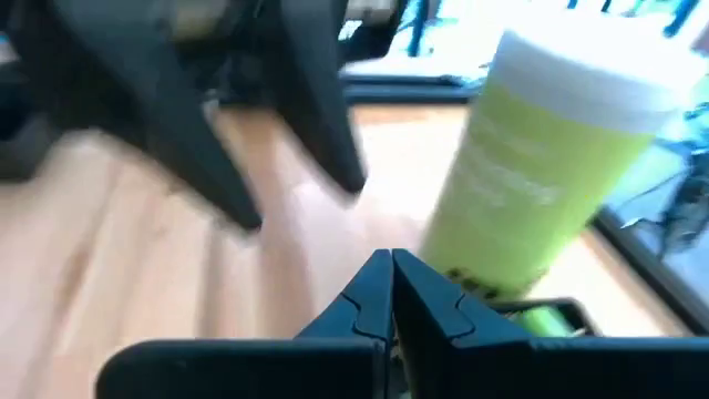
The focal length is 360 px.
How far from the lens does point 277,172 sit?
40.3 centimetres

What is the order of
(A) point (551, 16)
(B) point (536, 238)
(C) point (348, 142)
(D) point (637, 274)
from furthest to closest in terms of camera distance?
(D) point (637, 274)
(B) point (536, 238)
(A) point (551, 16)
(C) point (348, 142)

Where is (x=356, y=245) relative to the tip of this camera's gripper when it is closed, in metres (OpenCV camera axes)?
(-0.015, 0.025, 0.231)

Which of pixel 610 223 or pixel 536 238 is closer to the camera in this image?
pixel 536 238

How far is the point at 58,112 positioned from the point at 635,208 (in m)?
2.298

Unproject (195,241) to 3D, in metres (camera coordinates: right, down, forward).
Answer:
(-0.147, 0.037, 0.318)

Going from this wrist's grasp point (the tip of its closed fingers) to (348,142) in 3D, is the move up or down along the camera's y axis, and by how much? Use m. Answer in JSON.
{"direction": "up", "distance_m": 0.033}

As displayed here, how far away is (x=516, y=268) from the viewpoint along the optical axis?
9.79 inches

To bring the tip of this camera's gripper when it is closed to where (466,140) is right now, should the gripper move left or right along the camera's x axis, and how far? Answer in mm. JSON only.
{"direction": "right", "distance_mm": 52}

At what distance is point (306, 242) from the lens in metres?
0.335

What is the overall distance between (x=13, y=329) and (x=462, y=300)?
1.042ft

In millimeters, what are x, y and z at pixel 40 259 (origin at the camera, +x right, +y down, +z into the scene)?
(-257, 48, 284)

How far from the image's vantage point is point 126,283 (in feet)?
0.919

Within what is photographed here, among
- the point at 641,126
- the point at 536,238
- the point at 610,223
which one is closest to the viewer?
the point at 641,126

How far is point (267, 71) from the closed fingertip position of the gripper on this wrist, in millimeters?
75

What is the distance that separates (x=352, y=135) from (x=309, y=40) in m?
0.031

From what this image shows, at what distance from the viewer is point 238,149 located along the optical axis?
1.393 ft

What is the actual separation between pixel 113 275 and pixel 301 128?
0.266m

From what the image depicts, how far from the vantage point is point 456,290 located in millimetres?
76

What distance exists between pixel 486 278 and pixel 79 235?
0.337 meters

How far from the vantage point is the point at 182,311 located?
269 millimetres

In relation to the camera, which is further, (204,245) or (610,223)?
(610,223)

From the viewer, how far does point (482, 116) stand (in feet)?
0.645

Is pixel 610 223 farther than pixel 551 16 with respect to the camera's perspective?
Yes

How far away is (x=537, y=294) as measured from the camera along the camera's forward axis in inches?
12.82

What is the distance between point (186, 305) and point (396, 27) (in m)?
0.244

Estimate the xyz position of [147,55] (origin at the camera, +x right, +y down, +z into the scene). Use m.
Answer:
(-0.048, -0.033, 0.081)
